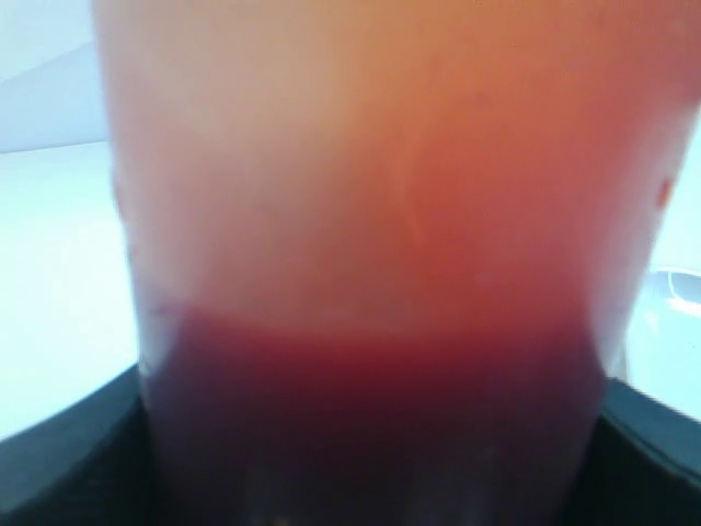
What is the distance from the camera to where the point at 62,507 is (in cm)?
6.1

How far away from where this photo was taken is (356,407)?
62mm

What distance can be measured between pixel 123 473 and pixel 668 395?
19.6cm

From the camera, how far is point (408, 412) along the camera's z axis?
6.2cm

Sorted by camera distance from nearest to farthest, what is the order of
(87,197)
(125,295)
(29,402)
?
(29,402), (125,295), (87,197)

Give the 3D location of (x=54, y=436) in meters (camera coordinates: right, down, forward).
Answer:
(-0.038, 0.025, 0.070)

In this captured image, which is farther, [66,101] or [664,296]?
[66,101]

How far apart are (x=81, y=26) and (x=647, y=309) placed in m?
0.34

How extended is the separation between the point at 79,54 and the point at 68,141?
5.7 cm

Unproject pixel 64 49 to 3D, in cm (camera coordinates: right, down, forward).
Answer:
(-17.0, -11.2, 32.5)

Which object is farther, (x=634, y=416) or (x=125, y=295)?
(x=125, y=295)

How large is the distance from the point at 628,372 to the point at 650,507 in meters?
0.15

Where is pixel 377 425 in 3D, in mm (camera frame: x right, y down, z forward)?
(3, 22, 63)

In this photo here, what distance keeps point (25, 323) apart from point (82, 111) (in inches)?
7.27

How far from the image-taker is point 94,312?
0.22 m

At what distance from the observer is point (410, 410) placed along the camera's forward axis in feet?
0.20

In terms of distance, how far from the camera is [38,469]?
0.06 metres

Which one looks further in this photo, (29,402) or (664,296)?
(664,296)

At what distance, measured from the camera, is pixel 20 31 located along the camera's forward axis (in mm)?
308

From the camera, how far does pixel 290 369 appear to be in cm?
6.1

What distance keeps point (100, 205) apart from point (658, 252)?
0.994ft

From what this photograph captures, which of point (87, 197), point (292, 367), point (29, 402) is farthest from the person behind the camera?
point (87, 197)

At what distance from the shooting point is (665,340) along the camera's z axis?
0.23 metres
